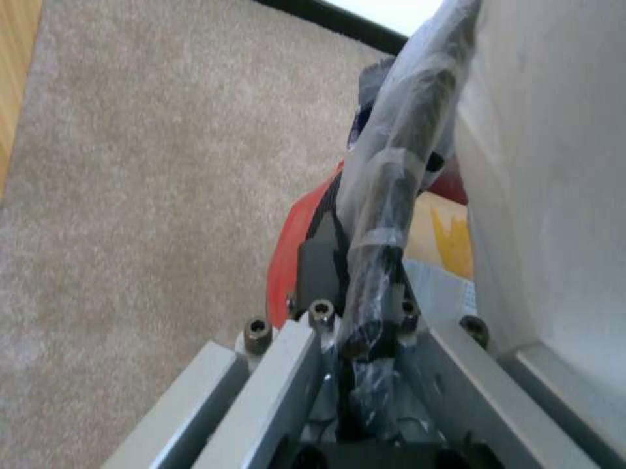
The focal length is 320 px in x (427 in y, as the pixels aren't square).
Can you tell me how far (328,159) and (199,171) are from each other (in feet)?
0.83

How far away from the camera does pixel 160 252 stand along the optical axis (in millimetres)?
434

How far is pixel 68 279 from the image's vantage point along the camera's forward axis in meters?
0.37

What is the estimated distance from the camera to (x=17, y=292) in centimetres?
35.0

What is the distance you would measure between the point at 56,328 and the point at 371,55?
29.83 inches

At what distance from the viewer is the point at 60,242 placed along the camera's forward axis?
383 millimetres

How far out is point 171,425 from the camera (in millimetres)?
68

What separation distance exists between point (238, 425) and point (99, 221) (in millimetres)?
437

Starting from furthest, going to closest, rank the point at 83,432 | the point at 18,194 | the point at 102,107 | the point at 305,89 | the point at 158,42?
the point at 305,89, the point at 158,42, the point at 102,107, the point at 18,194, the point at 83,432

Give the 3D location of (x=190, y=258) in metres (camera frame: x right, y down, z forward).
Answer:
(-0.172, 0.027, 0.448)

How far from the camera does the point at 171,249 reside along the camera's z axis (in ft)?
1.45

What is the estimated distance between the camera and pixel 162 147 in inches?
19.28

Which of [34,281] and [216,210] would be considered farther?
[216,210]

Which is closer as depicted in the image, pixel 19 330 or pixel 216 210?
pixel 19 330

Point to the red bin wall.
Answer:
(293, 241)

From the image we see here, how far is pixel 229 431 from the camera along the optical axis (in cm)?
6.5

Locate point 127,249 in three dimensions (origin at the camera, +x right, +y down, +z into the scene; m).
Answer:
(-0.242, 0.016, 0.416)

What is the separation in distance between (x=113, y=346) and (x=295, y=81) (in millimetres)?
502
